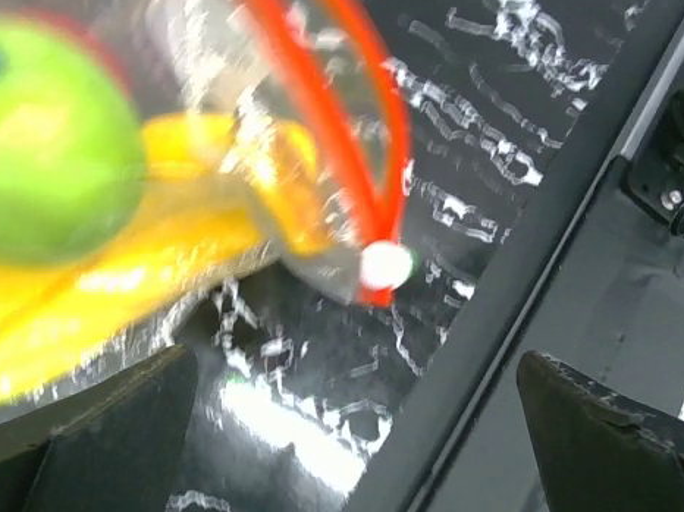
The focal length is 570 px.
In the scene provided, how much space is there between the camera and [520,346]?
348mm

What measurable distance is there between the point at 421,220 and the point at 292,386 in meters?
0.133

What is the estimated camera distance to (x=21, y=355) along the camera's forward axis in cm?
23.3

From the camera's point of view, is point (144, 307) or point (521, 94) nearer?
point (144, 307)

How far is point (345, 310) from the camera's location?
0.328 metres

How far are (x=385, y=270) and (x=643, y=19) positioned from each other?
441mm

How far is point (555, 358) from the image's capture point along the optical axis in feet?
1.149

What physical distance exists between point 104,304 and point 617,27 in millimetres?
457

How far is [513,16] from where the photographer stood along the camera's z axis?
0.449m

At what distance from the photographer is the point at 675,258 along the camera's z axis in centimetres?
40.3

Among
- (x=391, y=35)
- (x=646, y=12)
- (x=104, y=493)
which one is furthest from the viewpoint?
(x=646, y=12)

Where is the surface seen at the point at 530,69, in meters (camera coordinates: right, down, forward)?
(0.142, -0.140, 0.434)

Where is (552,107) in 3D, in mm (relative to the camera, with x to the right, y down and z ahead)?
(157, -110, 427)

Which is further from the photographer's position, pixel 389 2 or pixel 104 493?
pixel 389 2

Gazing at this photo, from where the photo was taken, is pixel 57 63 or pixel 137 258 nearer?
pixel 57 63

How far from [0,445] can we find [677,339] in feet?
1.334

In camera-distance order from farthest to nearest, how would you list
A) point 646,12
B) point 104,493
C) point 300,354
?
point 646,12 → point 300,354 → point 104,493

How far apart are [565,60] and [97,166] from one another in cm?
38.3

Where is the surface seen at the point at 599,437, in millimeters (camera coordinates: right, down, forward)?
(45, 32, 96)

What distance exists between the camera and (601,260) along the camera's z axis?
38.6cm

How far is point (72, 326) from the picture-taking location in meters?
0.238

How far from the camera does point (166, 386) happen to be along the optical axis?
0.423 ft

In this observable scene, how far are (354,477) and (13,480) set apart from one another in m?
0.245
